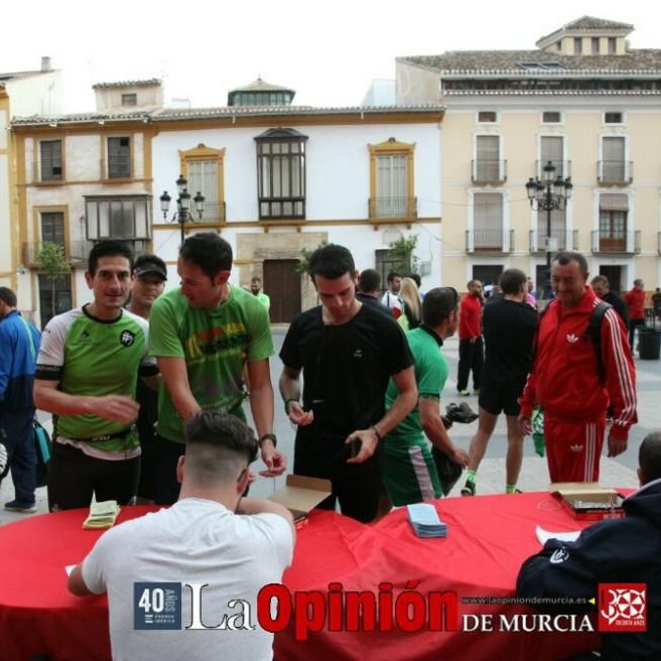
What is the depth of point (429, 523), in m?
2.371
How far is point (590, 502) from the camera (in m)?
2.574
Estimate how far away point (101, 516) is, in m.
2.525
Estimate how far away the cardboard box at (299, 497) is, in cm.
263.5
